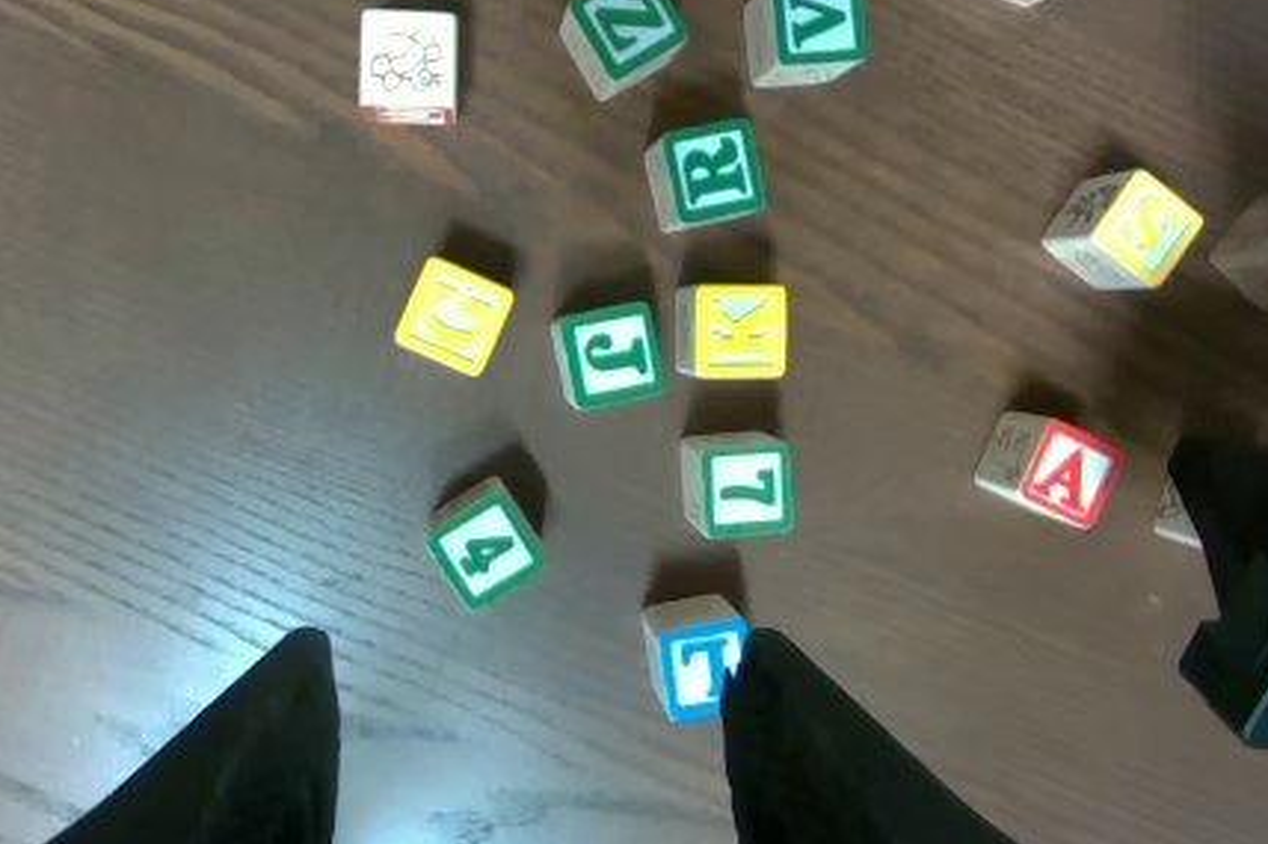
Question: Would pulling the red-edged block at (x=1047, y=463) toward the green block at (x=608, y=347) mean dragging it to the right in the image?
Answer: no

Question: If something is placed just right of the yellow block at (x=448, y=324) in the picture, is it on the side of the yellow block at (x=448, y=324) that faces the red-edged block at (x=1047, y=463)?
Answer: yes

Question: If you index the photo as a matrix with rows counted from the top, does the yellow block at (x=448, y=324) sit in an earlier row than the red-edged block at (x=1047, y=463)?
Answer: yes

